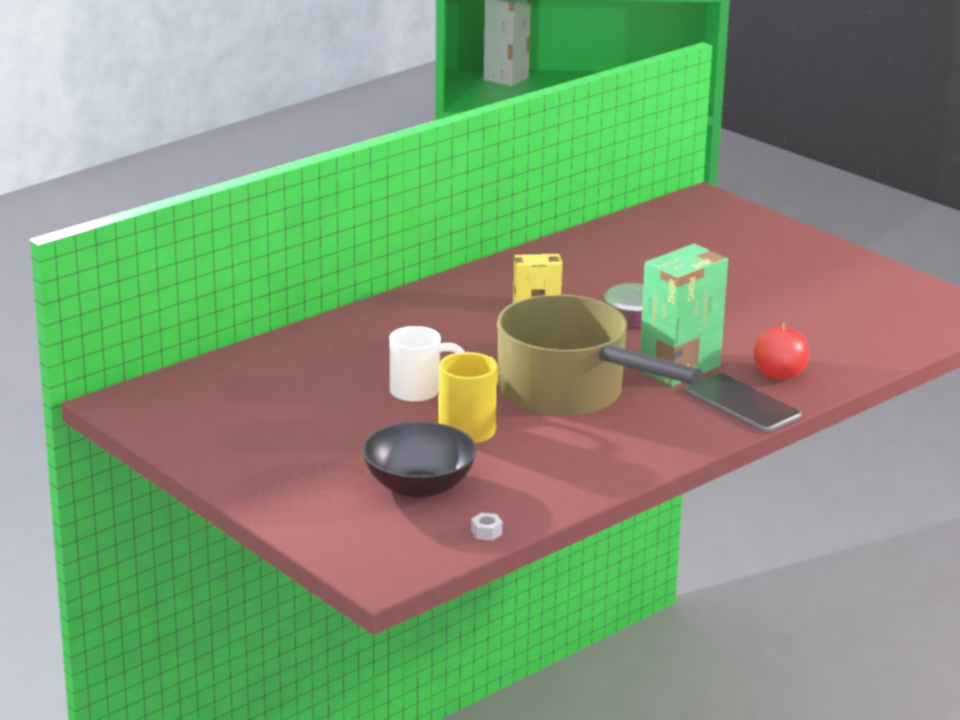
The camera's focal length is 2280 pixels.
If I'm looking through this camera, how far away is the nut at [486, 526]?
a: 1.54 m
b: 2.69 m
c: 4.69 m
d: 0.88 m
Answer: b
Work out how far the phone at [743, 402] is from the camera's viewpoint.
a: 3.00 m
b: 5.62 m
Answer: a
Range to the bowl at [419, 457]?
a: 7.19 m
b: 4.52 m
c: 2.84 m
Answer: c
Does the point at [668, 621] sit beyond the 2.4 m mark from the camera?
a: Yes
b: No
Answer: a
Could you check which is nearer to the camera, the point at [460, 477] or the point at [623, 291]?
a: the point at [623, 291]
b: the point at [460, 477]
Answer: b
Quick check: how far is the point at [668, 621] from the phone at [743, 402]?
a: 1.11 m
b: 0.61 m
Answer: a
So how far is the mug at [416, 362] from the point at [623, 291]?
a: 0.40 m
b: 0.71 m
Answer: a
